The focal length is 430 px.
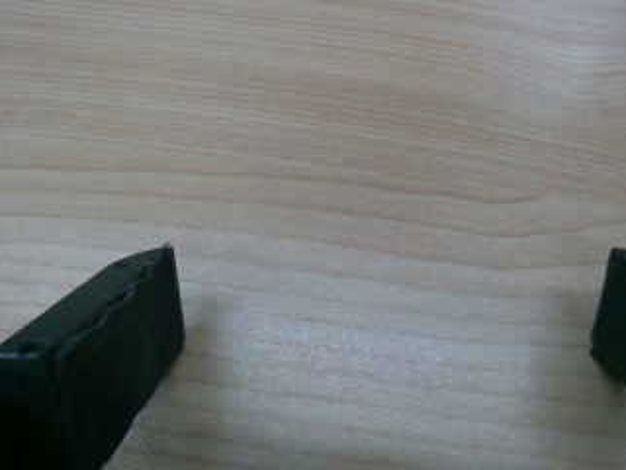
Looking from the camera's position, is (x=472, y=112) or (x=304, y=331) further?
(x=472, y=112)

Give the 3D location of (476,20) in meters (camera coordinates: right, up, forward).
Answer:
(0.056, 0.073, 0.140)

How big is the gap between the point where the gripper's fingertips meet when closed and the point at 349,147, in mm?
33

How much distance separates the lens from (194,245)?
10.8cm

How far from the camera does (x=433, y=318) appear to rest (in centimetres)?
9.6

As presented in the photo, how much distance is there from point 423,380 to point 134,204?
85 mm

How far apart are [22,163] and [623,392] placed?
0.161m

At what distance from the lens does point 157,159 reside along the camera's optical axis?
0.122m

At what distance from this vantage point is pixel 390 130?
0.121 metres

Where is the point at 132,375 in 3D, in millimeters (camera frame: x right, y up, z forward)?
(-29, -22, 70)

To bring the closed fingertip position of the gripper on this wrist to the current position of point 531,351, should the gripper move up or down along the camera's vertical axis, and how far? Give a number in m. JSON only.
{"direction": "down", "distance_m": 0.019}

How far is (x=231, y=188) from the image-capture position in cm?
11.5

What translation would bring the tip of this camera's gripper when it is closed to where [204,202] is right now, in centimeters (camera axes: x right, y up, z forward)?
(-4.7, 1.5, 0.3)

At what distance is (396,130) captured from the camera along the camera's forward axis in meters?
0.121

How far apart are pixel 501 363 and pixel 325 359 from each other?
0.039 meters

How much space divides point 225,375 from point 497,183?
83mm

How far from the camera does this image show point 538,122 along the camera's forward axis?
4.66 inches

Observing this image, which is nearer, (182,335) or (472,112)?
(182,335)

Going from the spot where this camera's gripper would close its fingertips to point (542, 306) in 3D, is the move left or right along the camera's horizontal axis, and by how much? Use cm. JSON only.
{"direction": "right", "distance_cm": 3.5}

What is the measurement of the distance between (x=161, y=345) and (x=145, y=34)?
0.374ft

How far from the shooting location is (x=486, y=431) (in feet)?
0.277

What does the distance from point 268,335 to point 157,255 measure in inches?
1.26

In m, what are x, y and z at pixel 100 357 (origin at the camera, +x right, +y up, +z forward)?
(-0.030, -0.017, 0.063)

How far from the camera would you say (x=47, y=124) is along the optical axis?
0.131m

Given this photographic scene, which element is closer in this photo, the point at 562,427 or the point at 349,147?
the point at 562,427

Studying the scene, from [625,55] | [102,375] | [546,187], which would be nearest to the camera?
[102,375]

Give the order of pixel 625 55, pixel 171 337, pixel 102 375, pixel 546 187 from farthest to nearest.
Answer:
pixel 625 55
pixel 546 187
pixel 171 337
pixel 102 375
